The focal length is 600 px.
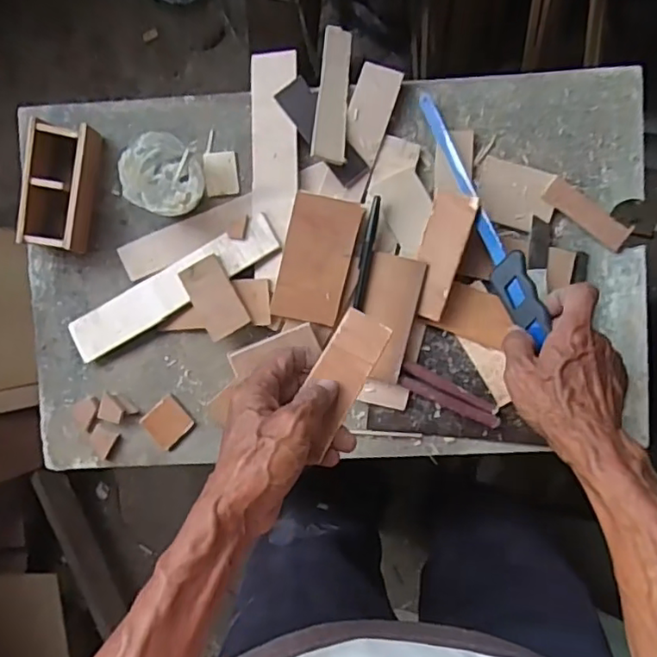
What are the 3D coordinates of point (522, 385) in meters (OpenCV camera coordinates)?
(0.142, 0.042, 0.436)

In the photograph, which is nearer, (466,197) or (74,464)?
(466,197)

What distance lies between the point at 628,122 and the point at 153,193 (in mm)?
434

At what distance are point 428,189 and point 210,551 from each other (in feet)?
1.193

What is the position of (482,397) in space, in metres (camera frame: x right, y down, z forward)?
(0.144, 0.065, 0.558)

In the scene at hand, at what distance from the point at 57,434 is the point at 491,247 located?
0.443m

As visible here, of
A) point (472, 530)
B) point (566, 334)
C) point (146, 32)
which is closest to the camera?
point (566, 334)

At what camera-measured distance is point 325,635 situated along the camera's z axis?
0.443m

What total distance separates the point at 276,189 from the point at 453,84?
18.5 cm

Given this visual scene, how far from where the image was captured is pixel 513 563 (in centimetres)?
59.0

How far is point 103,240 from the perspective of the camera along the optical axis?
0.569 m

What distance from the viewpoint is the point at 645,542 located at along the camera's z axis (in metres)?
0.345

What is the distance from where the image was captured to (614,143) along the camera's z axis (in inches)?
21.02

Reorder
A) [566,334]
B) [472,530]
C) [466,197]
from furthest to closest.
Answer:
[472,530] > [466,197] > [566,334]

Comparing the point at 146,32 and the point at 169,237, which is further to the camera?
the point at 146,32

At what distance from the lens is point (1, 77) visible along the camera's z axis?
1120 millimetres

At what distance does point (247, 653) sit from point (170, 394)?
0.236 m

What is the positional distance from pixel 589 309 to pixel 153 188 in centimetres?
39.3

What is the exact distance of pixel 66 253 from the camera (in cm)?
56.8

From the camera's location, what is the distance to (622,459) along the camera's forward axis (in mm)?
389

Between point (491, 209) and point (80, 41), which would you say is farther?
point (80, 41)

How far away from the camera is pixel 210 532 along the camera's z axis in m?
0.348

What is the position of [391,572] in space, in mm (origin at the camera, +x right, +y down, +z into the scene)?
(120, 460, 1128)
